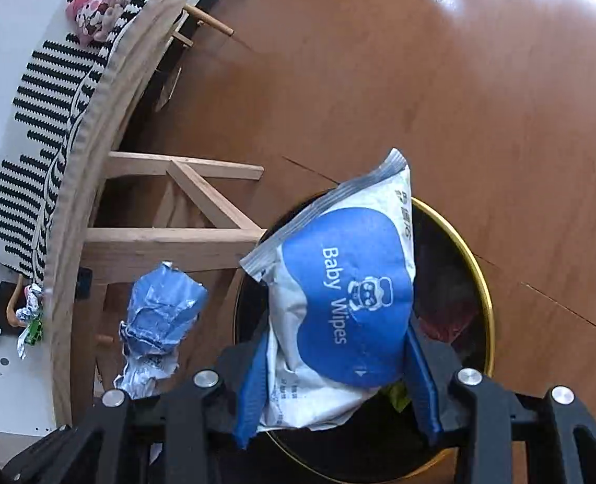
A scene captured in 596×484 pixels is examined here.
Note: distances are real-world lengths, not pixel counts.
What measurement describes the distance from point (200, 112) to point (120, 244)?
1048 mm

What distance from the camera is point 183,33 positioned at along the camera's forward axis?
154.1 cm

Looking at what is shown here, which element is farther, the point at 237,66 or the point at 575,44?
the point at 237,66

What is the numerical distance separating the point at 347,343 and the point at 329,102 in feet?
2.156

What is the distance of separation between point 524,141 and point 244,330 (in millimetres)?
449

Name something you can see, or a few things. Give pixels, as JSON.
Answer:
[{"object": "black gold-rimmed bin", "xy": [480, 295]}]

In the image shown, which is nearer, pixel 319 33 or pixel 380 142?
pixel 380 142

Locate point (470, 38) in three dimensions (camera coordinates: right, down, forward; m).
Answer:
(0.306, -0.381, 0.442)

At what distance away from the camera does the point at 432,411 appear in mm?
66

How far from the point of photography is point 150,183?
4.501 feet

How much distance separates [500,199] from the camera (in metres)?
0.380

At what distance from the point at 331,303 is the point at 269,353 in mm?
27

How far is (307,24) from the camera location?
2.618 ft

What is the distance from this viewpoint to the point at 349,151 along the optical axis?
1.938 feet

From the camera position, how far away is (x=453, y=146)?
17.48 inches

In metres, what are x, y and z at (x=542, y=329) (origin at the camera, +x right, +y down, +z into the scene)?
(0.304, 0.114, 0.308)

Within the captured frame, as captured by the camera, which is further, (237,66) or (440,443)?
(237,66)

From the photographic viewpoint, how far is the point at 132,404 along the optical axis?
70mm
